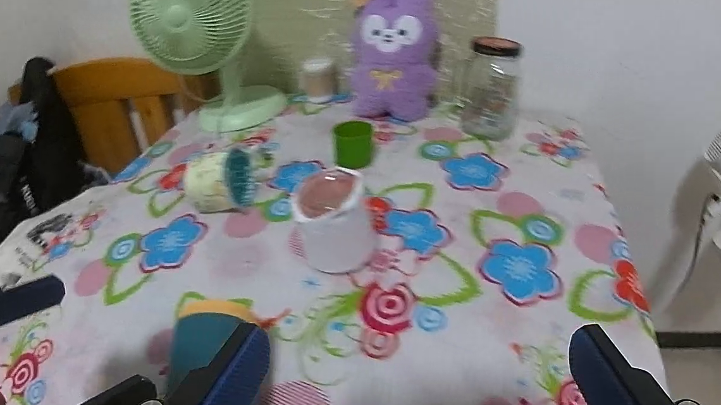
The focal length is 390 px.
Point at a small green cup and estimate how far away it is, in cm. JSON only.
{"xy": [353, 136], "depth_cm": 45.7}
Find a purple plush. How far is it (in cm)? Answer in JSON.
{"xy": [395, 34], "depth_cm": 54.2}
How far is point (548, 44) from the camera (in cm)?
58.9
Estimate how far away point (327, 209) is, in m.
0.30
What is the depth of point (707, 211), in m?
0.55
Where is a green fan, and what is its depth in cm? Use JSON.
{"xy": [191, 0], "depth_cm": 40.4}
